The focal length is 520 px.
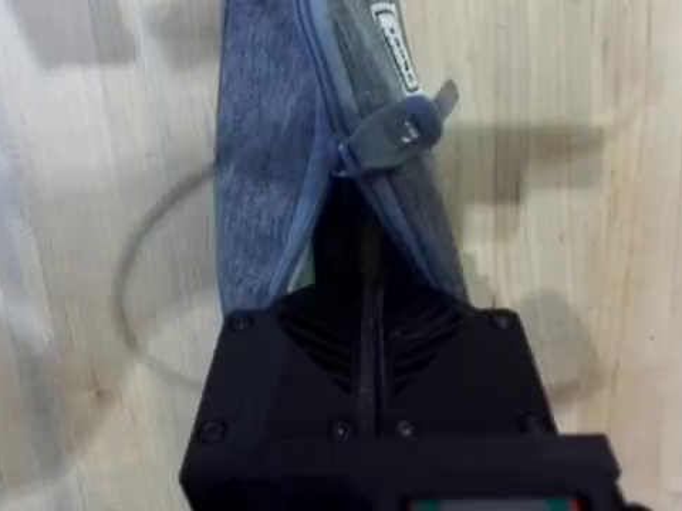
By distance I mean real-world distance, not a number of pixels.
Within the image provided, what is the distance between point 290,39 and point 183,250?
0.400 feet

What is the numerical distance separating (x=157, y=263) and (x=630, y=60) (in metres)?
0.248

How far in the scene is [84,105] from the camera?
0.249m

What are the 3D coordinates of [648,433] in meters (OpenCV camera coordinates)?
(0.168, 0.098, 0.277)

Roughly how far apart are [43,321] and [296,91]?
0.613 ft

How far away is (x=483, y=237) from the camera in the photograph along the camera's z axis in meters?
0.256

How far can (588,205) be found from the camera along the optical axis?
9.83 inches

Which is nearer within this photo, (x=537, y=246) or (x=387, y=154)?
(x=387, y=154)

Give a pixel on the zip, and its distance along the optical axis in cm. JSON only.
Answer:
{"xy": [318, 85], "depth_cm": 18.1}

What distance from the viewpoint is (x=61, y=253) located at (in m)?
0.267

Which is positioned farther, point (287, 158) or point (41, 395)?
point (41, 395)

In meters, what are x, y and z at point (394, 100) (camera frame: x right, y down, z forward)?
(0.019, -0.056, 0.184)

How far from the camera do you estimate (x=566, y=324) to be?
265mm

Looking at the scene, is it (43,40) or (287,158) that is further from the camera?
(43,40)

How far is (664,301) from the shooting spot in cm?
26.0

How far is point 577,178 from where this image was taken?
24.7 cm

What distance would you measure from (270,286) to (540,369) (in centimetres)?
16.0

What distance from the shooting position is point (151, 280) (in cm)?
26.8
